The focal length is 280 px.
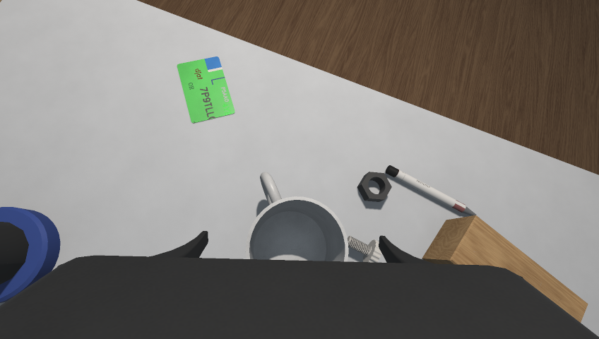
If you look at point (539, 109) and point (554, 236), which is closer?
point (554, 236)

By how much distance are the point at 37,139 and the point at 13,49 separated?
0.415 ft

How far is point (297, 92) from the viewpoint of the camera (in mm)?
365

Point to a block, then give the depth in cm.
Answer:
(497, 251), 28.0 cm

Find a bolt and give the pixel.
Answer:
(367,250)

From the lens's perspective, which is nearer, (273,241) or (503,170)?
(273,241)

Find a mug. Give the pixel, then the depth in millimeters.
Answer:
[295,229], 312 millimeters

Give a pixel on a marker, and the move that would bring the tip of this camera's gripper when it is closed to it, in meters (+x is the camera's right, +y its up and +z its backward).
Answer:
[428, 191], offset (0.160, 0.010, -0.193)

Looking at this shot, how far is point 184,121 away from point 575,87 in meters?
1.739

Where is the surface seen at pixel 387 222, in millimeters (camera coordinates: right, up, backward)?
(105, -64, -331)

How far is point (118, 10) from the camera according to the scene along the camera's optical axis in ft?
1.208

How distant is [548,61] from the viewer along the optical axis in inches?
51.69

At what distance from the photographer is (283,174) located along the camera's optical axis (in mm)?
333

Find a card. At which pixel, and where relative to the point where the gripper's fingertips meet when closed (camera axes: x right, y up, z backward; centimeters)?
[205, 89], offset (-11.6, 13.7, -20.7)

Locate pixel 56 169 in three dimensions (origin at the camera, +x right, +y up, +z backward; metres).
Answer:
(-0.268, 0.000, -0.305)

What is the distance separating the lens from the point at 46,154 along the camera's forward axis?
0.308 meters

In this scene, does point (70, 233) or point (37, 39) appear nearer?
point (70, 233)

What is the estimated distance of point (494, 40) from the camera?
131.0 cm

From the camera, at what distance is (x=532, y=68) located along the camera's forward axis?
1.289 meters

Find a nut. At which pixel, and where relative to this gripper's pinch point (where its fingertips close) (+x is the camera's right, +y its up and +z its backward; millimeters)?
(381, 183), offset (101, 19, -191)

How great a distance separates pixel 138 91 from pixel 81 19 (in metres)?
0.130

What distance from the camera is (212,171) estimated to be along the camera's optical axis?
1.062 feet

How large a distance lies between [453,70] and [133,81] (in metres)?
1.300
